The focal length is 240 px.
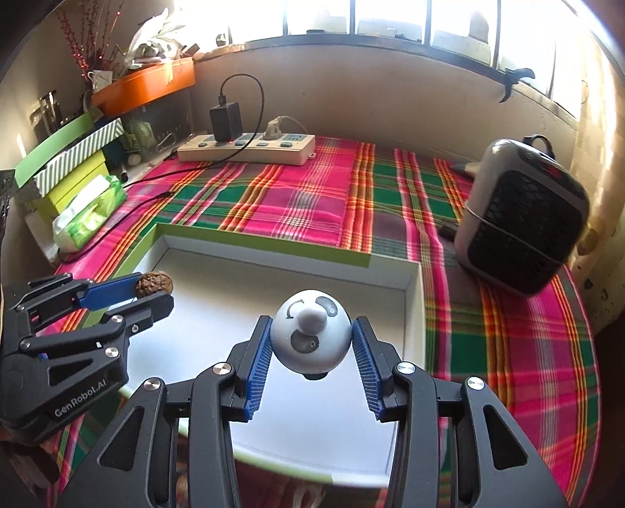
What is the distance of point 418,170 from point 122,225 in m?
0.458

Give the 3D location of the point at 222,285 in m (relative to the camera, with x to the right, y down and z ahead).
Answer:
(-0.075, 0.020, 0.193)

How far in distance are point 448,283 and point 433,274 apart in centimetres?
1.7

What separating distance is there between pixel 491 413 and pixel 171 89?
62.0 centimetres

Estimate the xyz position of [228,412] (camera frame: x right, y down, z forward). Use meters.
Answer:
(-0.026, 0.048, 0.062)

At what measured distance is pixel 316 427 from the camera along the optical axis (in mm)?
122

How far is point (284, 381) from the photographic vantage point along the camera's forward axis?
0.469 feet

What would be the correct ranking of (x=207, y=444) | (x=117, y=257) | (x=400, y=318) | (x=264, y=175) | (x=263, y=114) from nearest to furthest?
(x=207, y=444), (x=400, y=318), (x=117, y=257), (x=264, y=175), (x=263, y=114)

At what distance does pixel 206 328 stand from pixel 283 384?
7.3cm

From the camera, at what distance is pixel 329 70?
0.352 m

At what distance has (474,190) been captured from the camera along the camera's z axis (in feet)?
0.537

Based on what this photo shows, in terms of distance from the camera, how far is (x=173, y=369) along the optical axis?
0.144 meters

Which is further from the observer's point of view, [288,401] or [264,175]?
[264,175]

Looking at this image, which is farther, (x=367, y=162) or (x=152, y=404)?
(x=367, y=162)

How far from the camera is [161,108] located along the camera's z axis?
1.240 feet

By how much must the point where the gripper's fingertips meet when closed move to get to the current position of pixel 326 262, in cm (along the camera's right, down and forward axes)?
(1.1, -3.7, 5.2)

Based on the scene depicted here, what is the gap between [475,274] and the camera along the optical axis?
19.7 cm

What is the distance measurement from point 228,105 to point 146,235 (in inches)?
10.47

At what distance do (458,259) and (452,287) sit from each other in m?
0.031

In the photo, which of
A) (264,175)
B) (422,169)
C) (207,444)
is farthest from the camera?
(422,169)

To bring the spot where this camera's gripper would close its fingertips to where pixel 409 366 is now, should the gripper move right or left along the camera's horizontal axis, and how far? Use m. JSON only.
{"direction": "right", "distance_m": 0.034}

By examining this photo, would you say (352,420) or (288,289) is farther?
(288,289)

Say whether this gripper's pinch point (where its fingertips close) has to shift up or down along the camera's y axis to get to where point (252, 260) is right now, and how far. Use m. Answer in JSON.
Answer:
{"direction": "up", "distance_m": 0.038}

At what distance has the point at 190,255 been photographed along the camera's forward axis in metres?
0.216

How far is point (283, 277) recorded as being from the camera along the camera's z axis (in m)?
0.198

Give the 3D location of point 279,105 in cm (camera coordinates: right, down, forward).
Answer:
(-6.7, -33.4, 43.1)

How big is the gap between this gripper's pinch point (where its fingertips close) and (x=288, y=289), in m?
0.065
